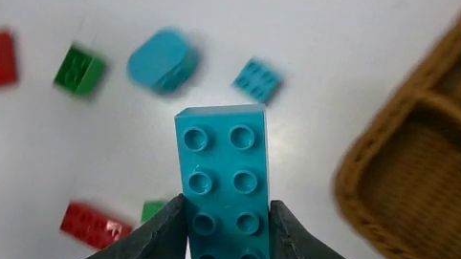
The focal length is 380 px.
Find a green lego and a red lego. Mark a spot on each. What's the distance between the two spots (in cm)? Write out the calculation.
Green lego: pixel (82, 68), depth: about 35.6 cm
Red lego: pixel (88, 225), depth: about 34.8 cm
Difference in the image plane: about 14.8 cm
Depth difference = 35.6 - 34.8 = 0.8 cm
Total distance = sqrt(difference in the image plane^2 + depth difference^2) = sqrt(14.8^2 + 0.8^2) = 14.8 cm
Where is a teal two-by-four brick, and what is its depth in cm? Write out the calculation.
Position in the image: (220, 139)
Edge pixels: (183, 191), (267, 187)
Span in the image = sqrt((267 - 183)^2 + (191 - 187)^2) = 84 px
Actual span: about 3.1 cm
Depth = focal length * actual span / span in the image = 380 * 3.1 / 84 = 14.0 cm
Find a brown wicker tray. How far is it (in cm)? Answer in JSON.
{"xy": [437, 184], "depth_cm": 29.3}
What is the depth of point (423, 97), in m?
0.256
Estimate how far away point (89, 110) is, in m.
0.374
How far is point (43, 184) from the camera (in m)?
0.381
